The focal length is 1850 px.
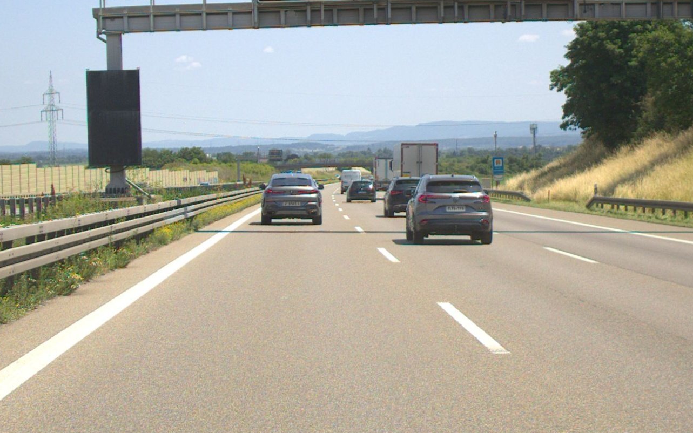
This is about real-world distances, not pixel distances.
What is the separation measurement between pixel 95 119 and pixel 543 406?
4079 cm

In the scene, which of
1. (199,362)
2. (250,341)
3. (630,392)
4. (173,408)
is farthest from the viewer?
(250,341)

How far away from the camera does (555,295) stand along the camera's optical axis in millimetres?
23585

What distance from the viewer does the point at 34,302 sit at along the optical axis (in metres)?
21.0

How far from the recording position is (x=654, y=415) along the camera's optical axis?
1176cm

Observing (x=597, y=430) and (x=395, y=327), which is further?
(x=395, y=327)

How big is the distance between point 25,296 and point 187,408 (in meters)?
9.51

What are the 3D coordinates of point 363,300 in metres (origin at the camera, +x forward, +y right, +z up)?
(22.20, 0.20, -1.00)

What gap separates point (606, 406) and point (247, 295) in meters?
11.3

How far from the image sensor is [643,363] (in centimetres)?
1496

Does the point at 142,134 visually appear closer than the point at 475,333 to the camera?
No

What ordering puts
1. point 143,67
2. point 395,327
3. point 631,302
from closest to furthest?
point 395,327
point 631,302
point 143,67

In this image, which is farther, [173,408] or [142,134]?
[142,134]

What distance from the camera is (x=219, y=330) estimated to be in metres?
17.9

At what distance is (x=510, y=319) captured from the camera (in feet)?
63.4

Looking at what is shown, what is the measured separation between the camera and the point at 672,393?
1304cm

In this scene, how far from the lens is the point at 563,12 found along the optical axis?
52.8 metres

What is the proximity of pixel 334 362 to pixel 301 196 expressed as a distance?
1697 inches

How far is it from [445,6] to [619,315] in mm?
33703

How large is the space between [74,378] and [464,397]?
9.69ft

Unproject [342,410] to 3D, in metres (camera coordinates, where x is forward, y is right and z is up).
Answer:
(11.93, -0.03, -1.24)

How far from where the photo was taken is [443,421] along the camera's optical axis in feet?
37.4

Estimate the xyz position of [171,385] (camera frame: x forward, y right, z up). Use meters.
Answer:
(13.19, -1.25, -1.20)
